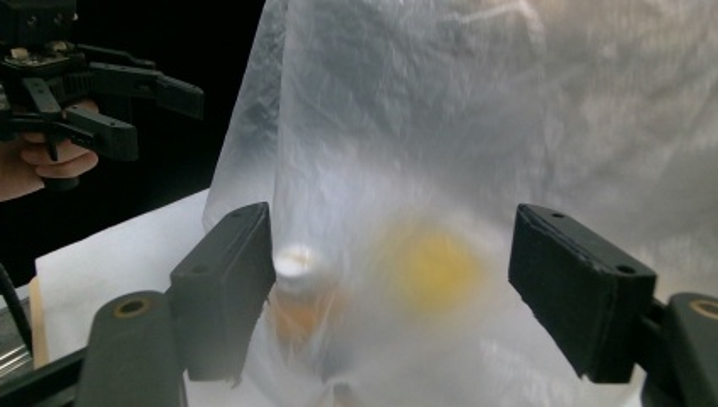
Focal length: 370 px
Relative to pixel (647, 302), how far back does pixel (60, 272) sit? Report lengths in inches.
The gap is 16.3 inches.
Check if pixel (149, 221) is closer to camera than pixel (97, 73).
No.
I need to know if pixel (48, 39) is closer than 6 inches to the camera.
No.
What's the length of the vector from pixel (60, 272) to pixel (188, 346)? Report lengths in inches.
About 22.2 inches apart.
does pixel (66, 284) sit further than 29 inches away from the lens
No.
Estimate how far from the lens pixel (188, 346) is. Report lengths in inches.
I'd say 2.5 inches.
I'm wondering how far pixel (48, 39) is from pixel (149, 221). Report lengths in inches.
They're about 13.9 inches apart.
